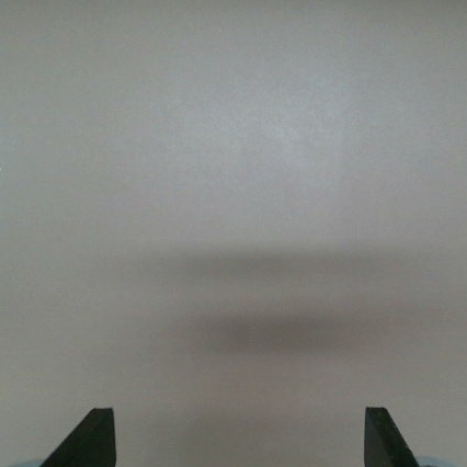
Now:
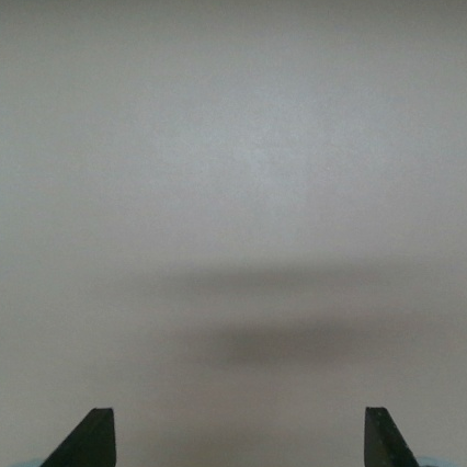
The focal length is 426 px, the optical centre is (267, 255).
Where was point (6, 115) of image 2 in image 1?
[28, 83]
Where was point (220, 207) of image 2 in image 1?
[250, 188]
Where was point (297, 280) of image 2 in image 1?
[327, 267]
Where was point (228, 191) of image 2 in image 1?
[259, 171]
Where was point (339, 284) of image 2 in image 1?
[370, 273]
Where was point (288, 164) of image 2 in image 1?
[323, 146]
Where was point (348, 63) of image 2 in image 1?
[391, 39]
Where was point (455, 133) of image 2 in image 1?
out of view
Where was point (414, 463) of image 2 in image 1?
on the gripper
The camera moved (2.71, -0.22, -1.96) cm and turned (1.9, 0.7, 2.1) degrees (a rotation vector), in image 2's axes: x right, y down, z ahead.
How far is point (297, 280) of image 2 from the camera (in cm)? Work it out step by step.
Same point in image 1: (327, 267)
Lens distortion: small
Without the rotation = (327, 267) rotated by (-1.9, -0.7, -2.1) degrees = (322, 279)
Disparity in x = 322 - 297 = 25 px
Pixels from centre = 322 - 267 = 55 px
Depth = (focal length * move right - pixels from centre * move ahead) / disparity = (426 * 2.71 - 55 * (-1.96)) / 25 = (1154.46 - (-107.8)) / 25 = 1262.26 / 25 = 50.5 cm
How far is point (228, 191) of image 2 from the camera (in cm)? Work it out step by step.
Same point in image 1: (259, 171)
Lens distortion: small
Without the rotation = (259, 171) rotated by (-1.9, -0.7, -2.1) degrees = (251, 186)
Disparity in x = 251 - 228 = 23 px
Pixels from centre = 251 - 267 = -16 px
Depth = (focal length * move right - pixels from centre * move ahead) / disparity = (426 * 2.71 - (-16) * (-1.96)) / 23 = (1154.46 - 31.36) / 23 = 1123.1 / 23 = 48.8 cm
